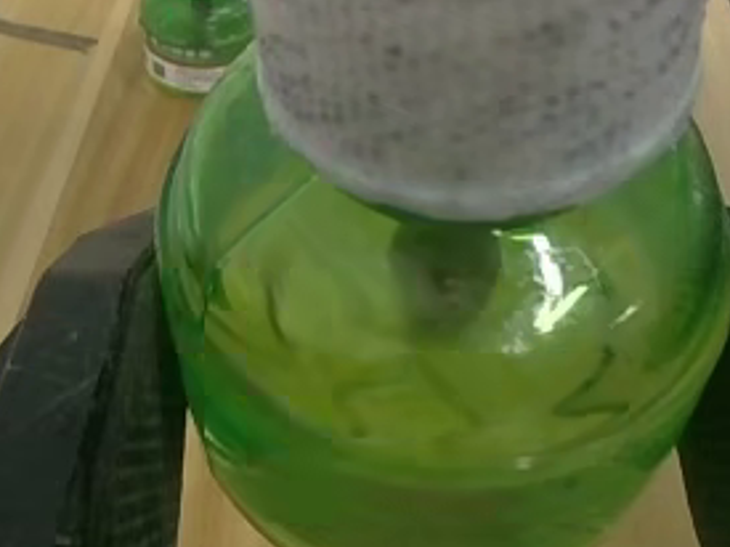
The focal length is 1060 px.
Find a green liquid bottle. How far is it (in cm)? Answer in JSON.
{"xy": [434, 404], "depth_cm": 6.7}
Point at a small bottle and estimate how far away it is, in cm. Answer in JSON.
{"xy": [200, 27], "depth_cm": 35.9}
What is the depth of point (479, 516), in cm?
7.3
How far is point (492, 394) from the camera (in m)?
0.07
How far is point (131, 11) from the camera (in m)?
0.40
